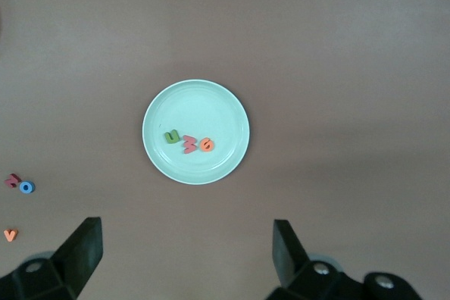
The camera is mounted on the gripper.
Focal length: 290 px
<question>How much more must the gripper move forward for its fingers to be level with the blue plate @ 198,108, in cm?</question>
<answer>39.8 cm or so.</answer>
